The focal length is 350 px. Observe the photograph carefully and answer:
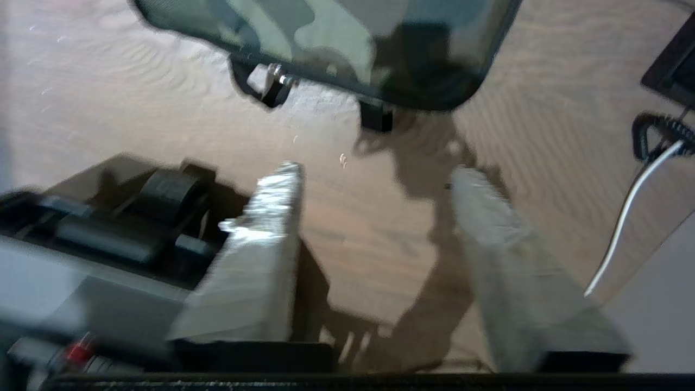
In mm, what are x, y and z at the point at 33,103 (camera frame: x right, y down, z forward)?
(-491, -148, 536)

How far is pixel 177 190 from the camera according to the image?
0.454m

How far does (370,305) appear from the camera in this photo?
2.156 feet

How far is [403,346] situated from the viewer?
0.694 metres

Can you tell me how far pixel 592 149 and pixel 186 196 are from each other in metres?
0.599

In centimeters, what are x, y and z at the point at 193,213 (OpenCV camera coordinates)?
(-21.2, 2.1, 47.5)

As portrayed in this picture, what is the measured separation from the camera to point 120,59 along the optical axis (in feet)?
1.657

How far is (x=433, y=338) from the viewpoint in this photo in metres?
0.688

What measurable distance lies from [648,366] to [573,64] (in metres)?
0.499

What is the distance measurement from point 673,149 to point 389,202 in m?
0.425

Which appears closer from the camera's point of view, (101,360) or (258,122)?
(101,360)

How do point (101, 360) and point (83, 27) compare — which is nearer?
point (101, 360)

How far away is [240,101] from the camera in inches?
20.46

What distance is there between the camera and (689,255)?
567 mm

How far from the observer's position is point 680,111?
48.5cm

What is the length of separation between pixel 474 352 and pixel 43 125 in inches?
34.34

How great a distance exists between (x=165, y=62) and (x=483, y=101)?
46.7cm

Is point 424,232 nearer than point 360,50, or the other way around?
point 360,50

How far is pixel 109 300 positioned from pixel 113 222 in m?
0.078

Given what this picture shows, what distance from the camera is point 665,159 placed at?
0.519m

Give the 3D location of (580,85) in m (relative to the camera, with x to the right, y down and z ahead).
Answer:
(0.336, -0.163, 0.497)
